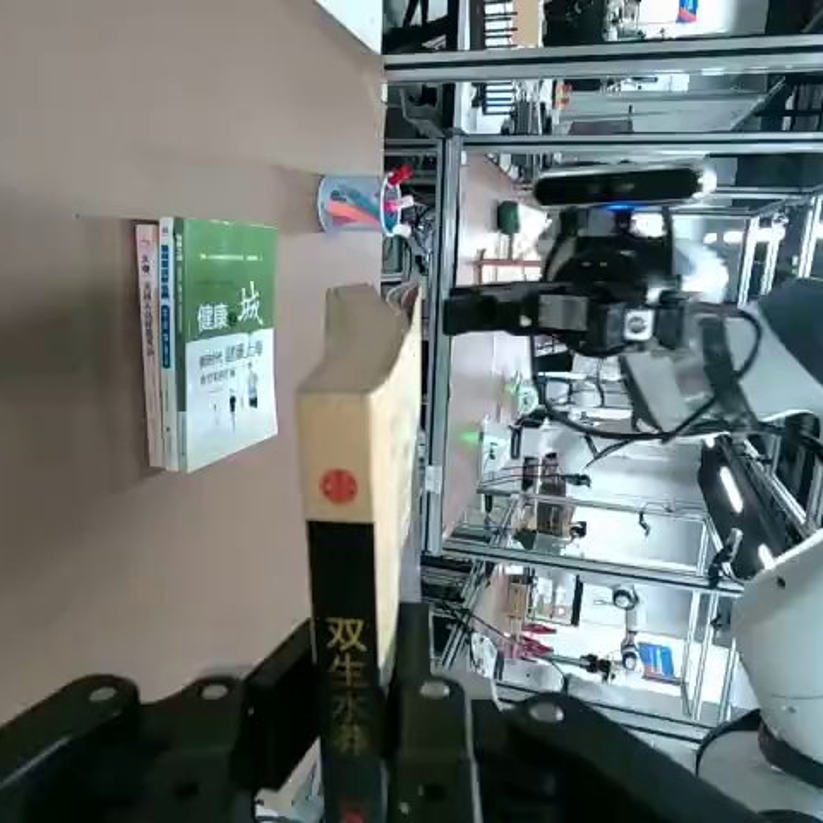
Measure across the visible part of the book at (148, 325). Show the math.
Actual size ~ 22.5 cm
Edge pixels: (145, 223), (153, 465)
Apparent size = sqrt((153 - 145)**2 + (465 - 223)**2) = 242 px
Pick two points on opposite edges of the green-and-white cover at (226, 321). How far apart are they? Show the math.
Actual size ~ 23.5 cm
Edge pixels: (226, 222), (226, 455)
Apparent size = 455 - 222 = 233 px
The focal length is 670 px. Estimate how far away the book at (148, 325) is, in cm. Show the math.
Depth = focal length * actual size / apparent size = 670 * 22.5 / 242 = 62.3 cm
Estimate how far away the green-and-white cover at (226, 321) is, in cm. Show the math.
Depth = focal length * actual size / apparent size = 670 * 23.5 / 233 = 67.6 cm
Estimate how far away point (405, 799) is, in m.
0.077
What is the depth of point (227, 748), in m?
0.088
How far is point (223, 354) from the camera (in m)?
0.673
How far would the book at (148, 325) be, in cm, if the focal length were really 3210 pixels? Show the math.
Depth = focal length * actual size / apparent size = 3210 * 22.5 / 242 = 298.5 cm
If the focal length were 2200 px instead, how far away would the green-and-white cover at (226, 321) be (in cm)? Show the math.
Depth = focal length * actual size / apparent size = 2200 * 23.5 / 233 = 221.9 cm
